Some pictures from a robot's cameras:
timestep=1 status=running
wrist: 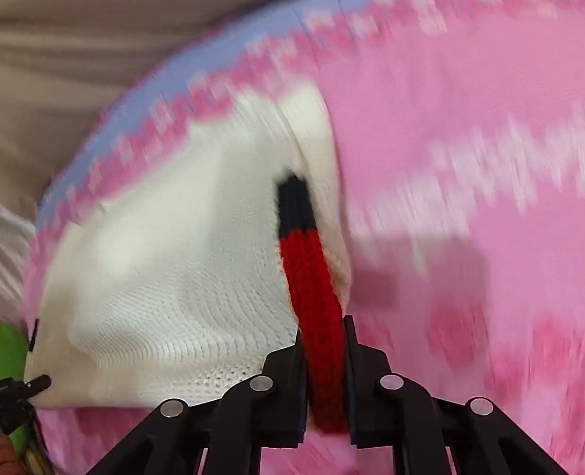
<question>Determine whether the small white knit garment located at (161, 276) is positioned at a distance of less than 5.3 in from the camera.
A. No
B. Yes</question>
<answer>A.</answer>
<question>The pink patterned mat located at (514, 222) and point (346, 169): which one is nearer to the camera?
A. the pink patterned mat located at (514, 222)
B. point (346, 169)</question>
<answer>A.</answer>
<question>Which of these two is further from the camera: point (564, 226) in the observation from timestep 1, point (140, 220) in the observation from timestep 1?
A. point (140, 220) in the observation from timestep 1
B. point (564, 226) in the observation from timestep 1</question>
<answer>A.</answer>
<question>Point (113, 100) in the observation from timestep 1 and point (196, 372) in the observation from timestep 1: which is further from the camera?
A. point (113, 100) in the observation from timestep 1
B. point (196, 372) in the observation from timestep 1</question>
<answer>A.</answer>
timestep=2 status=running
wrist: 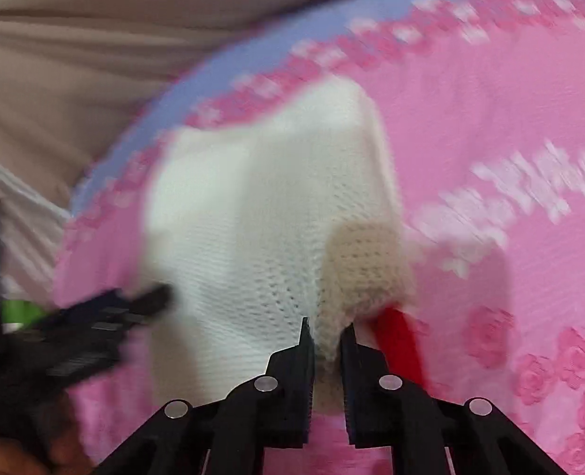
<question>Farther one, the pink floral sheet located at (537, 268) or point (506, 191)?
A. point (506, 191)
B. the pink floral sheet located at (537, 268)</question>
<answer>A.</answer>
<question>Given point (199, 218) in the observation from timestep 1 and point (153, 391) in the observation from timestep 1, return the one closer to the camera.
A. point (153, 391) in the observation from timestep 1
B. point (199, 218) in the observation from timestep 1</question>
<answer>A.</answer>
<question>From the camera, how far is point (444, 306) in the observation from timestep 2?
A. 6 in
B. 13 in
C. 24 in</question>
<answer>A.</answer>
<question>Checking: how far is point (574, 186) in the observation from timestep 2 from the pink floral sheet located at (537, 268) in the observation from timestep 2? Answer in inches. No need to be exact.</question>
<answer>3 in</answer>
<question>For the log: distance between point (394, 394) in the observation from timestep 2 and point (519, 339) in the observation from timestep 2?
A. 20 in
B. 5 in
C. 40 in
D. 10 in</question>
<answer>B.</answer>
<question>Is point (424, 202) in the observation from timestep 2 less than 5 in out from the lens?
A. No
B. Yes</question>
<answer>A.</answer>
